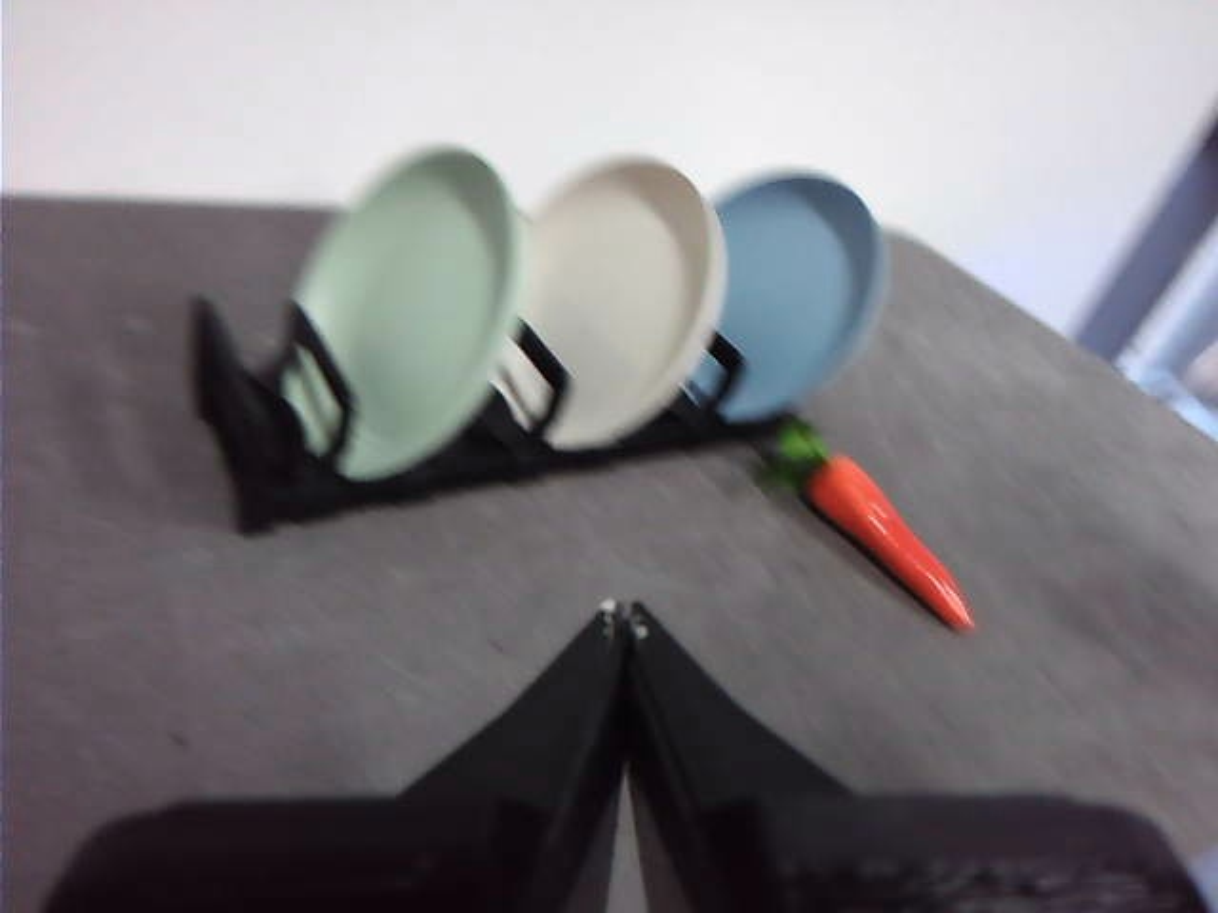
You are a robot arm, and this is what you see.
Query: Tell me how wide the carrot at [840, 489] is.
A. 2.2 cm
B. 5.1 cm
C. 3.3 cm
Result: C
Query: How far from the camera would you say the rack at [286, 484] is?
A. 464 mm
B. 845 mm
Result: A
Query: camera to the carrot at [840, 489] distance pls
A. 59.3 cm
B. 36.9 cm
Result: A
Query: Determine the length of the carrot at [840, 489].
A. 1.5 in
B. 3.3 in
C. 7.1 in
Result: C
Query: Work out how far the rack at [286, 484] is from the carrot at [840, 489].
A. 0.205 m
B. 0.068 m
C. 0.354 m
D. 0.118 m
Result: C
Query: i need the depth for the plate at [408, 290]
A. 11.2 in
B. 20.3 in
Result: B
